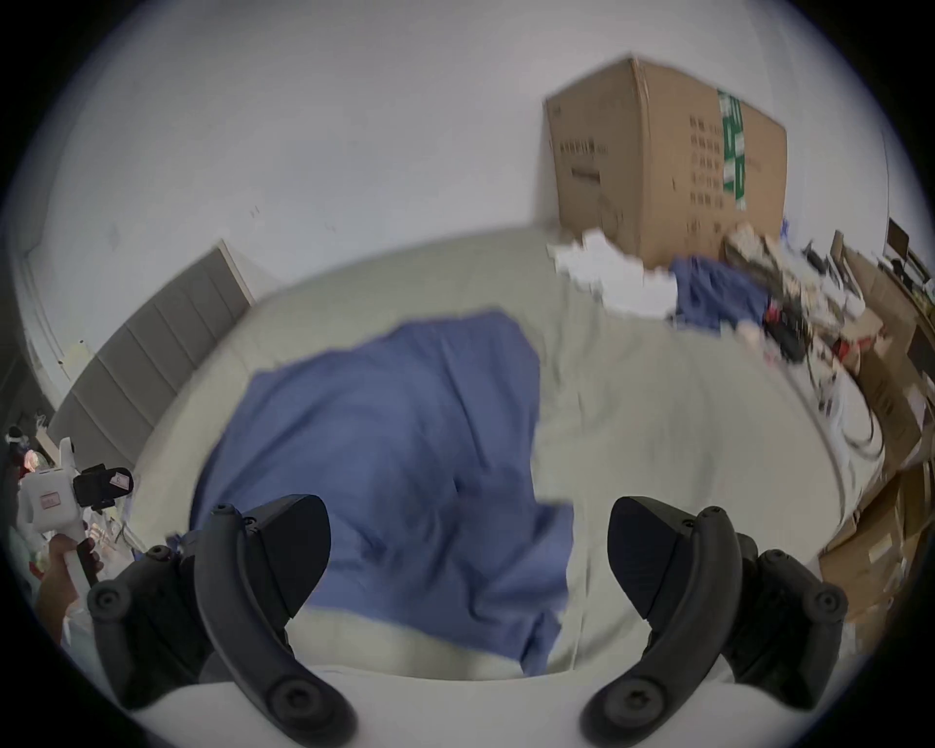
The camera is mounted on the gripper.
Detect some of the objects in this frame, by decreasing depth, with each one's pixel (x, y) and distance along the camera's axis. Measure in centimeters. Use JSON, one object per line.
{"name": "white cloth", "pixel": [620, 280], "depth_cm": 46.9}
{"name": "blue cloth", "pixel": [415, 440], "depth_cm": 34.3}

